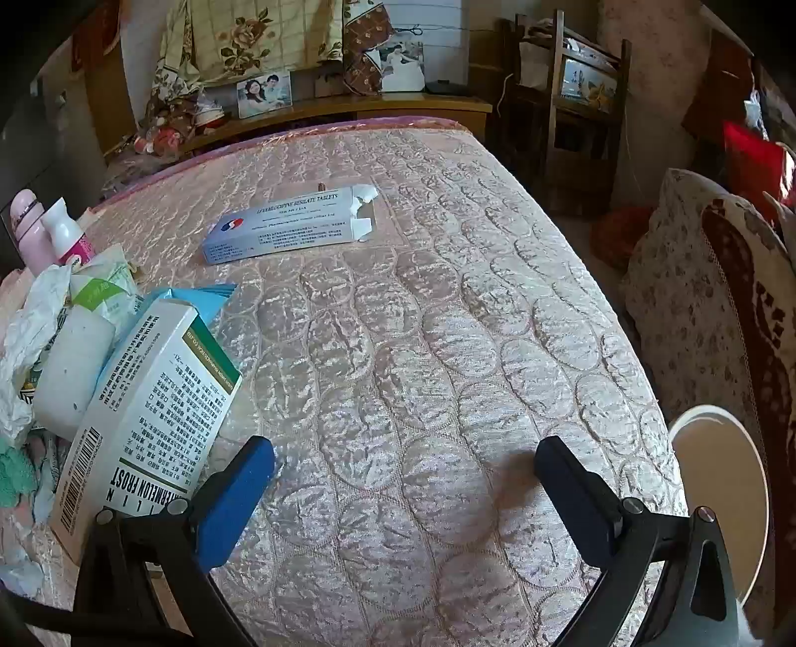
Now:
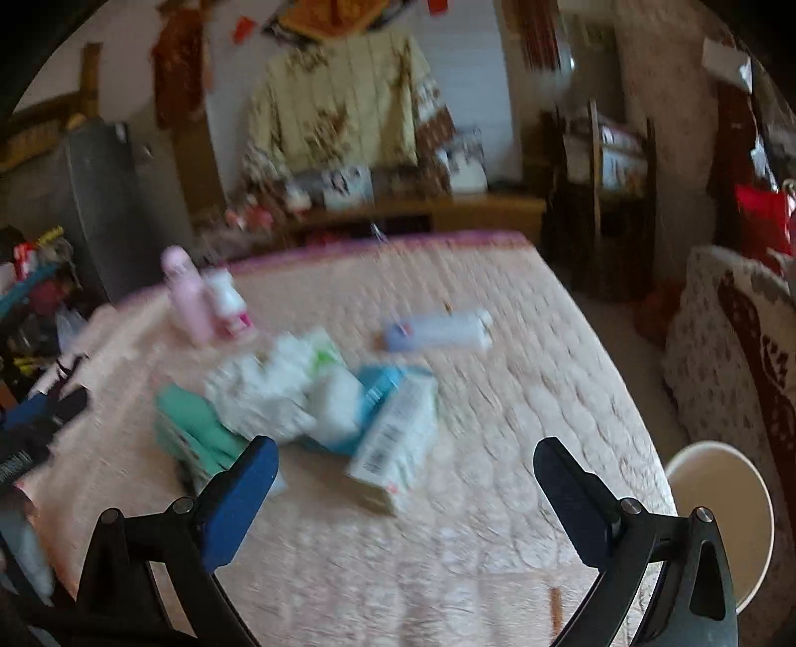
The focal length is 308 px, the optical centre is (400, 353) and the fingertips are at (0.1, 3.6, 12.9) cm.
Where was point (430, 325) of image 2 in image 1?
[273, 213]
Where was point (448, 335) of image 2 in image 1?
[298, 226]
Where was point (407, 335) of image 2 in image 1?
[233, 231]
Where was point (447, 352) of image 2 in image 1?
[296, 254]
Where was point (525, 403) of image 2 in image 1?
[423, 345]
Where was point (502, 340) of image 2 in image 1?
[395, 230]
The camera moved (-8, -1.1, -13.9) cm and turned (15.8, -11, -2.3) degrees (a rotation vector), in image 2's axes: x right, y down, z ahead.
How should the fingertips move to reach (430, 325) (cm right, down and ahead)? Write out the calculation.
In image 1: (273, 213)
Lens distortion: too large to triangulate
Depth by eye ≈ 35.1 cm
Right of the camera = (x − centre x) × depth ÷ focal length = (430 − 400) × 35.1 ÷ 308 = 3.4 cm
Down from the camera = (y − centre y) × depth ÷ focal length = (325 − 353) × 35.1 ÷ 308 = -3.2 cm
Offset = (right, down, depth) − fingertips = (3.4, -3.2, 35.1) − (0.1, 3.6, 12.9) = (3.3, -6.8, 22.2) cm
Between the fingers? no
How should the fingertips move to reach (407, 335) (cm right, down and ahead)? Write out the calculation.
In image 1: (233, 231)
Lens distortion: too large to triangulate
Depth by eye ≈ 35.2 cm
Right of the camera = (x − centre x) × depth ÷ focal length = (407 − 400) × 35.2 ÷ 308 = 0.8 cm
Down from the camera = (y − centre y) × depth ÷ focal length = (335 − 353) × 35.2 ÷ 308 = -2.1 cm
Offset = (right, down, depth) − fingertips = (0.8, -2.1, 35.2) − (0.1, 3.6, 12.9) = (0.7, -5.7, 22.3) cm
Between the fingers? no
